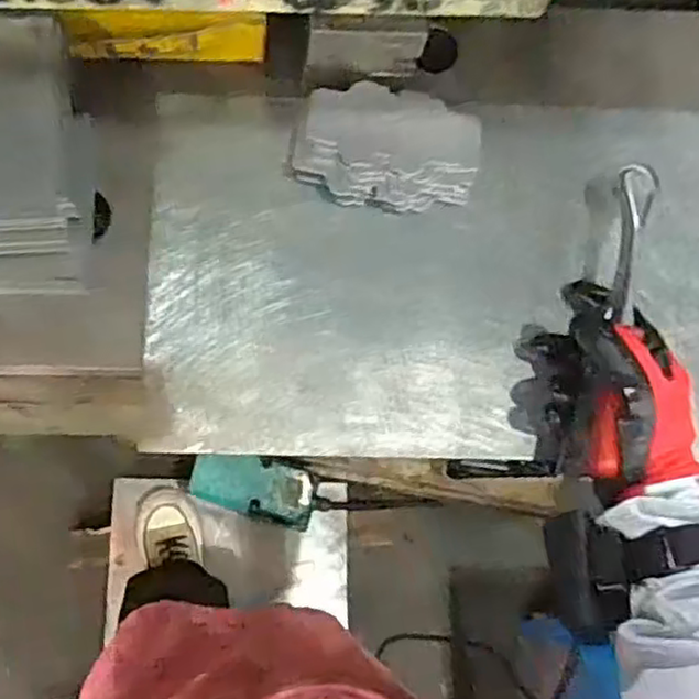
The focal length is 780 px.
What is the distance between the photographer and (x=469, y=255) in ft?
1.854

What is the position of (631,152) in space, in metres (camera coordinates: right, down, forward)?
(0.197, -0.141, 0.588)

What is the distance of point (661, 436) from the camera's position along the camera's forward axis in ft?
1.549

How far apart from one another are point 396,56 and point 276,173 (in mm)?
112

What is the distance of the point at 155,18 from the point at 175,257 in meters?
0.162

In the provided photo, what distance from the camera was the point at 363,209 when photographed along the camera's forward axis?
55.2 cm

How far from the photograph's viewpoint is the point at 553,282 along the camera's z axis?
0.571 m

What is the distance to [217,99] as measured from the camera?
1.878ft

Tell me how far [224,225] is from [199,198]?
0.027 m

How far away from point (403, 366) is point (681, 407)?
17.1 centimetres

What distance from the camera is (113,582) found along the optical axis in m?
1.225

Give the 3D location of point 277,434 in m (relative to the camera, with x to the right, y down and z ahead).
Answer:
(-0.050, 0.057, 0.522)

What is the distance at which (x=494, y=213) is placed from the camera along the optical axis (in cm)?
56.9

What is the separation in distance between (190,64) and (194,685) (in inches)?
17.62

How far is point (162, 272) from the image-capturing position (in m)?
0.526

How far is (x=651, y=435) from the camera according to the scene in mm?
465

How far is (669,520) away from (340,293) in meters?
0.243

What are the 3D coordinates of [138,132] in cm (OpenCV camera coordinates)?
(-15.5, -15.7, 55.4)
